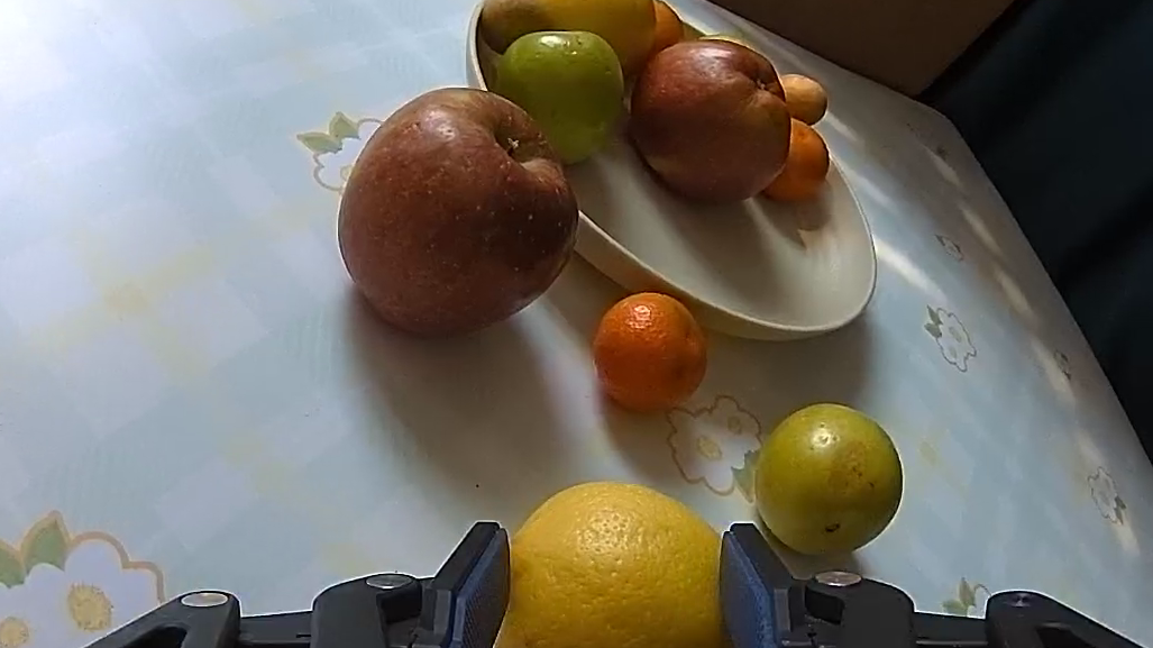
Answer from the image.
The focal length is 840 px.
Q: If the picture were reflected across its vertical centre line, is the red apple then to the right or left of the green fruit located at 827,477?
[A] right
[B] left
A: A
Q: Putting the red apple and the mandarin located at 648,350 in a lunchbox without changing their sideways order in the image, on which side does the red apple end up: right or left?
[A] right
[B] left
A: B
Q: With columns numbered from the left edge, is the column shift that would bring the plate located at 772,271 to the centre positive or negative?
[A] negative
[B] positive
A: A
Q: From the camera's angle, does the mandarin located at 648,350 head right if it's pushed at the green fruit located at 827,477?
[A] yes
[B] no
A: A
Q: In a top-to-bottom list of what's in the photo, would the red apple be placed ahead of the green fruit located at 827,477?
[A] yes
[B] no
A: A
